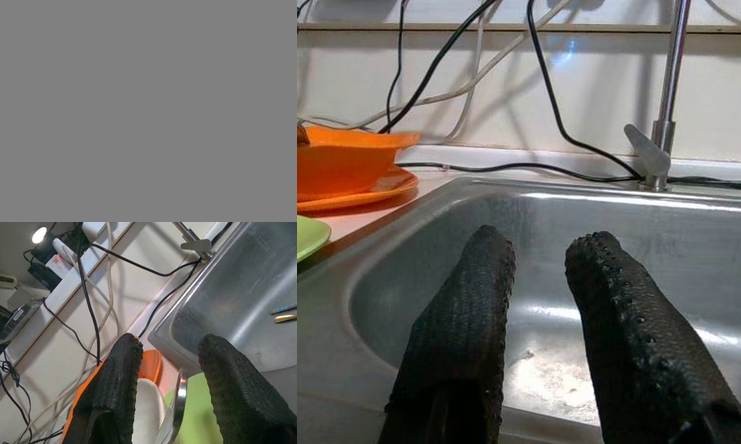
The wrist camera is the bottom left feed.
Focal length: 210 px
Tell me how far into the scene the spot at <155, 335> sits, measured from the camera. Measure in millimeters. I'd estimate 470 mm.
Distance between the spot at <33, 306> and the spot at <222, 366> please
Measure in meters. Roughly 0.481 m in a straight line.
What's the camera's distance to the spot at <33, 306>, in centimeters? Approximately 45.6 cm.
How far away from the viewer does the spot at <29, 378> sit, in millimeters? It's 539 mm away.
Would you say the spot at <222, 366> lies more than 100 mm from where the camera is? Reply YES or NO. NO
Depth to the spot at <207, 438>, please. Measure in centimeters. The spot at <207, 438> sits about 16.4 cm away.
